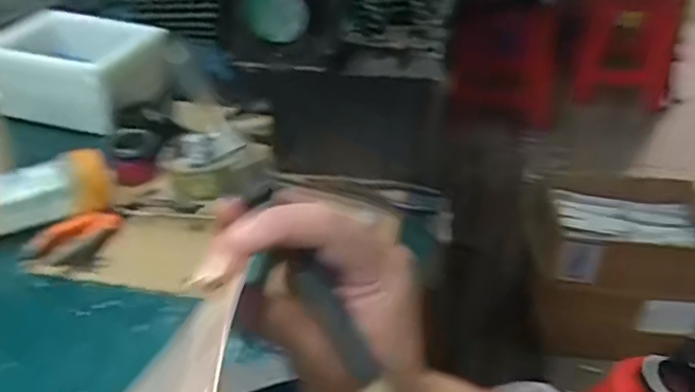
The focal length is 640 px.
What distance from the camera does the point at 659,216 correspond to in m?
1.536

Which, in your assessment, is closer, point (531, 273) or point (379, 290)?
point (379, 290)

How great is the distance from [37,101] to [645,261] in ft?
3.901

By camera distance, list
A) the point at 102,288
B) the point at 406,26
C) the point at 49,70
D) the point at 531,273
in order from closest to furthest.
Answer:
the point at 102,288
the point at 49,70
the point at 406,26
the point at 531,273

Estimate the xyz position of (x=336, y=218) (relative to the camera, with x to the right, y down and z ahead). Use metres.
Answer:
(-0.004, 0.009, 0.261)

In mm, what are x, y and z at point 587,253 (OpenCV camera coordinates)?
(480, 115, 1293)

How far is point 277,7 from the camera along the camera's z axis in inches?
24.99

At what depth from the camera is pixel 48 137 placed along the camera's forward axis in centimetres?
81.4

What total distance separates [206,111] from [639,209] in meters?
1.149

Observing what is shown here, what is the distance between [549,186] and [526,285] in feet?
0.915

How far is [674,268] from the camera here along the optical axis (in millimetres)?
1383

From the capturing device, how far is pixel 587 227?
4.917 feet

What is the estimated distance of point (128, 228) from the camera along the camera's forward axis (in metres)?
0.660

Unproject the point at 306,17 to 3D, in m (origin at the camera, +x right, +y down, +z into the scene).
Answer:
(-0.042, -0.181, 0.645)

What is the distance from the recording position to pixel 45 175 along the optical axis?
652mm

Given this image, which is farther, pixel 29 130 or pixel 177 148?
pixel 29 130

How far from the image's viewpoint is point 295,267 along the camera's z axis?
25.9 cm

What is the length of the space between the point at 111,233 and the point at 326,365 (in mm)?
448

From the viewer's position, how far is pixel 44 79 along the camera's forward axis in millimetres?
774

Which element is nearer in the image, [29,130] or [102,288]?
[102,288]

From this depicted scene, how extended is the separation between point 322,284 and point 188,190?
0.461 m

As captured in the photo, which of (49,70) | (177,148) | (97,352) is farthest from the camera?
(49,70)
